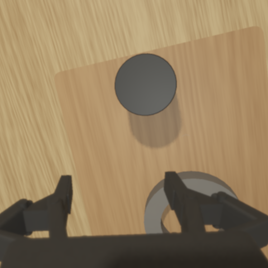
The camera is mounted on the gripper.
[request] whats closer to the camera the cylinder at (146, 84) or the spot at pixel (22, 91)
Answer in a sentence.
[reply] Between the cylinder at (146, 84) and the spot at pixel (22, 91), the one closer to the camera is the cylinder at (146, 84).
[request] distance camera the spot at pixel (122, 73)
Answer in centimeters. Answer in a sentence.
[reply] The camera is separated from the spot at pixel (122, 73) by 26 cm.
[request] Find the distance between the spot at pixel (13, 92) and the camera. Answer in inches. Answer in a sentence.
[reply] The spot at pixel (13, 92) is at a depth of 13 in.
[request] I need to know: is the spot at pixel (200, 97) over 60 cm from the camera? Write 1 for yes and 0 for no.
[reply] 0
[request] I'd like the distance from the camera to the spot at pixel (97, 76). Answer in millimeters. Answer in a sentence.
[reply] In this image, the depth of the spot at pixel (97, 76) is roughly 326 mm.
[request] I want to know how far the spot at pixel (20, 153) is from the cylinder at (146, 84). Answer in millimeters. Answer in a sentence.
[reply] The real-world distance between the spot at pixel (20, 153) and the cylinder at (146, 84) is approximately 209 mm.
